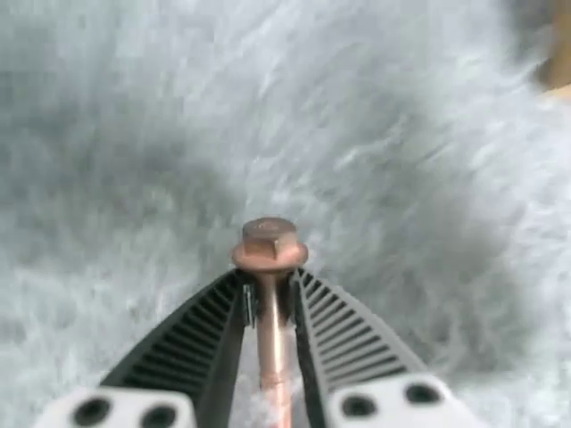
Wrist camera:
the bolt at (269, 245) / the spot at (222, 204) distance (cm) ... 5
3D distance between the spot at (177, 132) and the spot at (34, 129) (cm) ... 5
closer: the spot at (177, 132) or the bolt at (269, 245) ... bolt at (269, 245)
depth to the spot at (346, 170) (cm) ... 17
depth at the spot at (222, 204) (cm) ... 16
